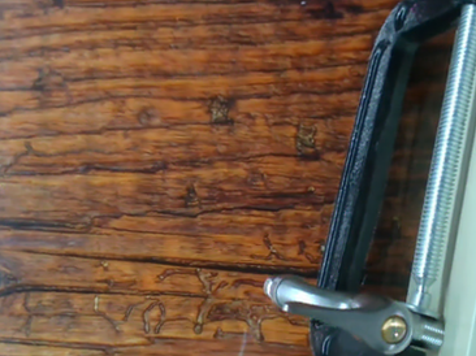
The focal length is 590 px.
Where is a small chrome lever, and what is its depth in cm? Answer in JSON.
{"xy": [372, 317], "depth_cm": 30.2}
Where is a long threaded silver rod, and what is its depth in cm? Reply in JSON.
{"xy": [459, 92], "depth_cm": 36.6}
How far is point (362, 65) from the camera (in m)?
0.49
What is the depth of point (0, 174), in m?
0.49
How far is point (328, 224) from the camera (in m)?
0.48
